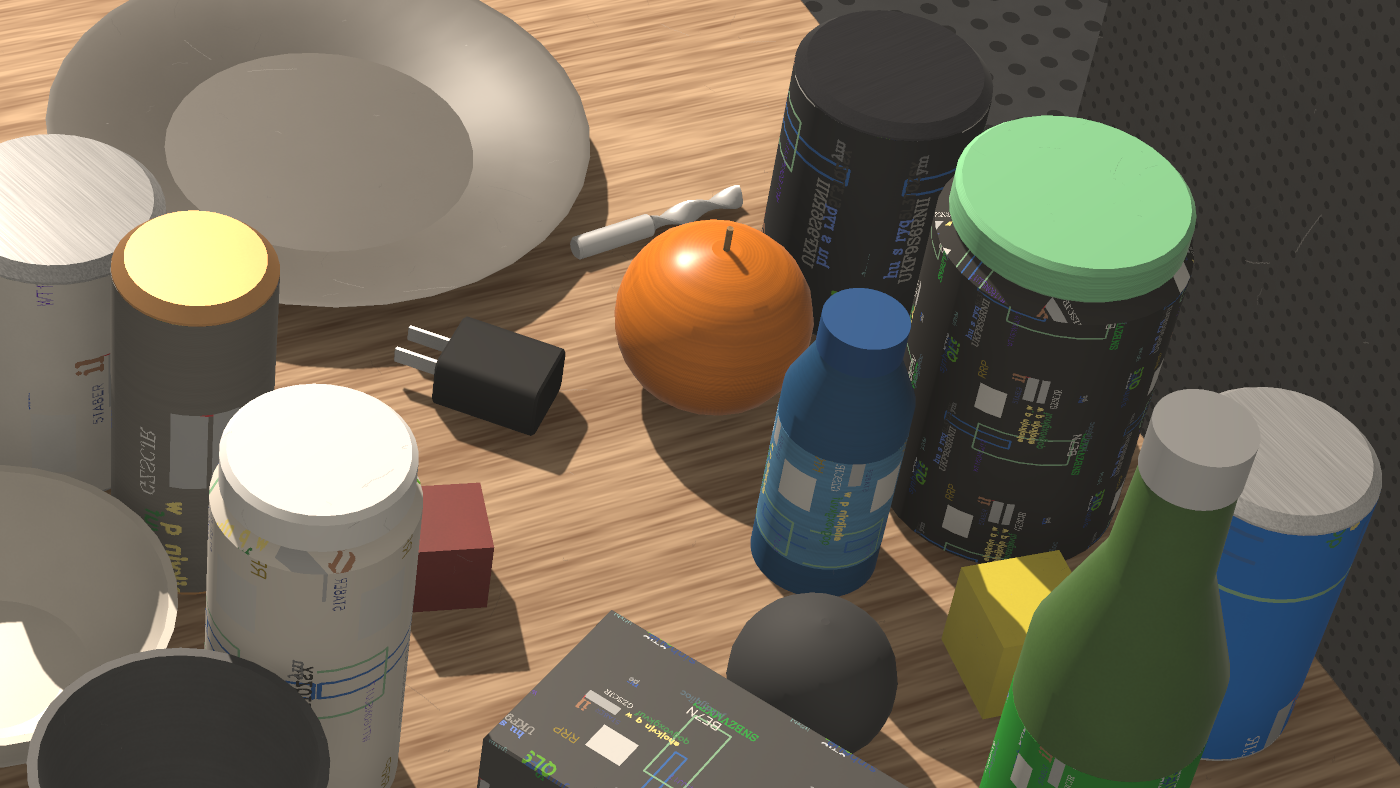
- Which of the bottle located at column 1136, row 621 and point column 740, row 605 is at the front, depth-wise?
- the bottle located at column 1136, row 621
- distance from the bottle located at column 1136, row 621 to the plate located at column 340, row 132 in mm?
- 480 millimeters
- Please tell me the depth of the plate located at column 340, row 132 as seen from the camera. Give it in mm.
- 1236 millimeters
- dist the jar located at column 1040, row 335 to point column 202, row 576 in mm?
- 293 millimeters
